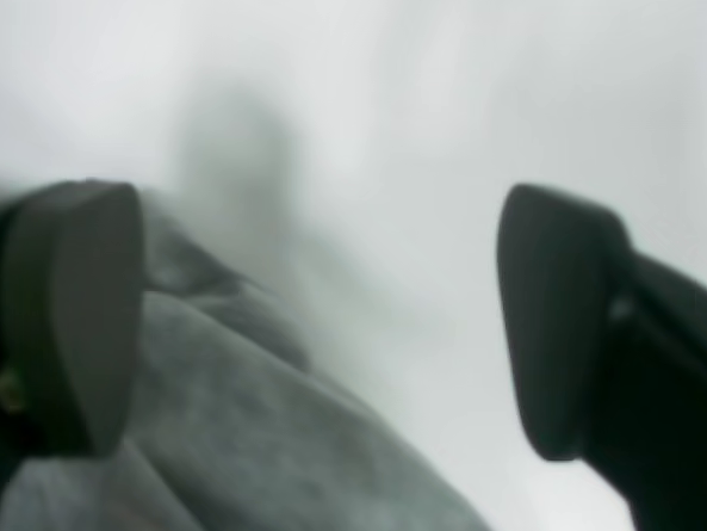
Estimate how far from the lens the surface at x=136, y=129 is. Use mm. about 176mm
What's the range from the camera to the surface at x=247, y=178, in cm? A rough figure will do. about 18cm
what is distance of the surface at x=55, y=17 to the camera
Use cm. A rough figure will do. about 18cm
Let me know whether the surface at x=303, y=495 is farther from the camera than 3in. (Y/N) Y
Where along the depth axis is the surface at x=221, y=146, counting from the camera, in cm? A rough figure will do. about 18cm
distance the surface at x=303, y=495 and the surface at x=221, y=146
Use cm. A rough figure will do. about 10cm
